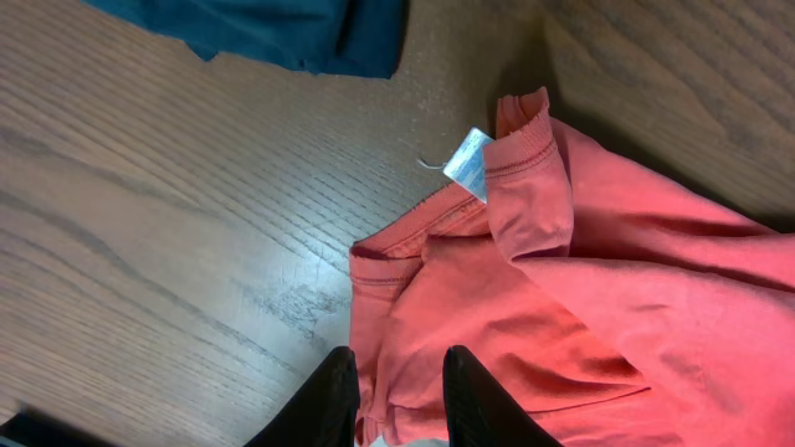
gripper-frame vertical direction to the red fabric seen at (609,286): down
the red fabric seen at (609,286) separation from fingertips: 0.174 metres
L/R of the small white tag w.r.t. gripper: right
